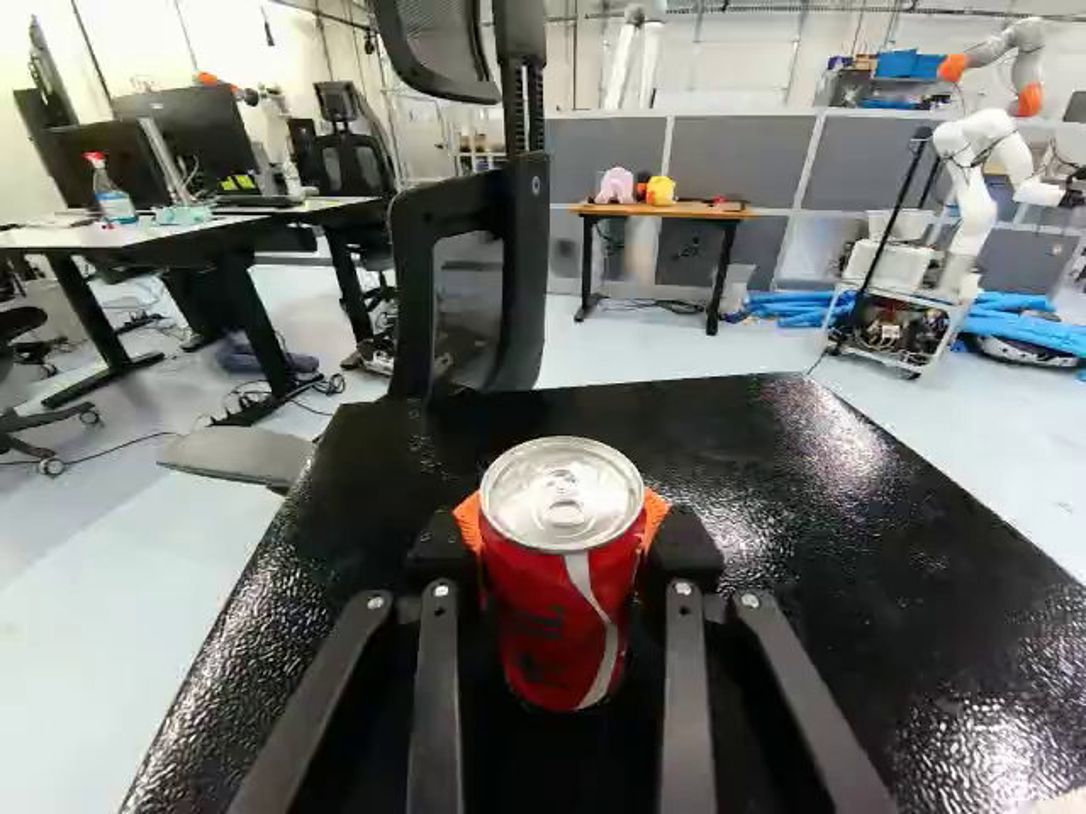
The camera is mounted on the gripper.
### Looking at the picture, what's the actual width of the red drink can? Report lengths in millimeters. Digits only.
50

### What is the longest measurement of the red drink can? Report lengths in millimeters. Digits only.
111

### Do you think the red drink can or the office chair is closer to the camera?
red drink can

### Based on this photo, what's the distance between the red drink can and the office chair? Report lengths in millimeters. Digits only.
503

